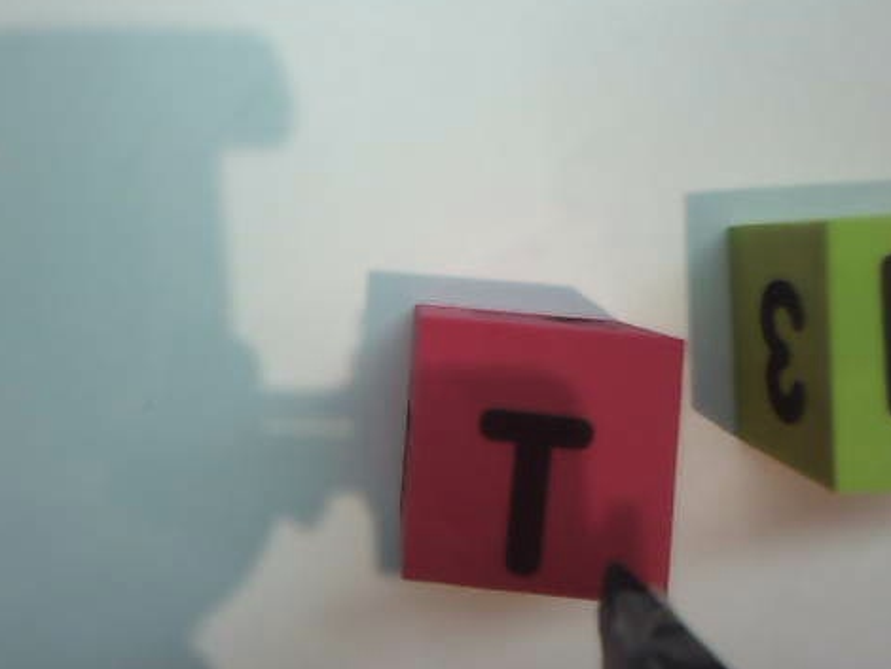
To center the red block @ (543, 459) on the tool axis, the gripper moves 4.6 cm to the right and 3.2 cm down.
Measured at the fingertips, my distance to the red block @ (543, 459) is 8.0 cm.
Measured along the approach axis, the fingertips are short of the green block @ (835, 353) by 6.6 cm.
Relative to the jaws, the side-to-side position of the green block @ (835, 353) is 9.9 cm to the right.
